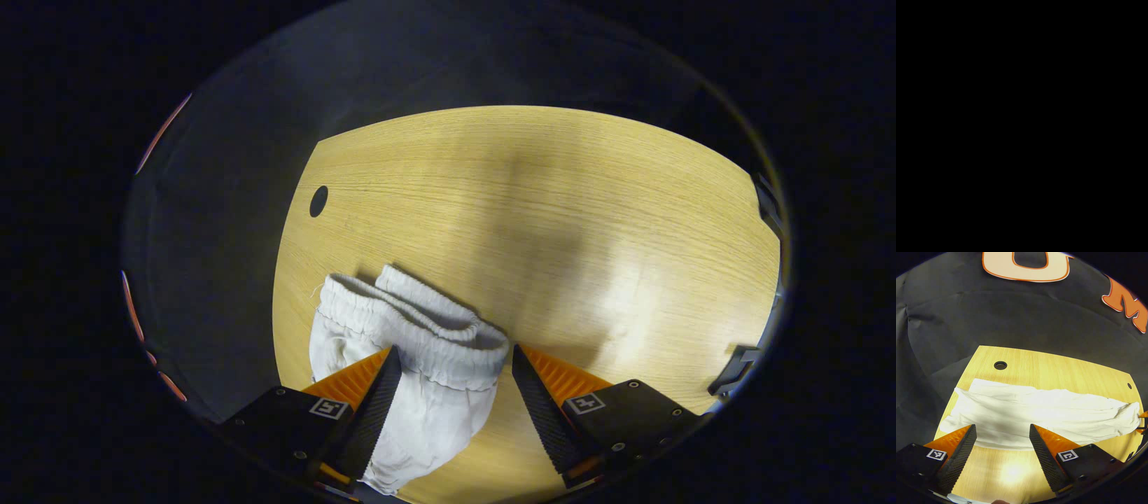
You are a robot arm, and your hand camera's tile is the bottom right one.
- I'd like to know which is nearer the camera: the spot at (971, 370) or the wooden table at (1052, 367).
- The spot at (971, 370)
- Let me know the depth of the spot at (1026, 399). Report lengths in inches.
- Approximately 14.3 in
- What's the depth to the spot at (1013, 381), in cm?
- Approximately 41.8 cm
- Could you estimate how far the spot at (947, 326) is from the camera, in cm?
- Approximately 36.0 cm
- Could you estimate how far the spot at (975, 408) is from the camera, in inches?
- Approximately 12.0 in
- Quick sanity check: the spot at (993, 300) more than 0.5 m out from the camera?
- No
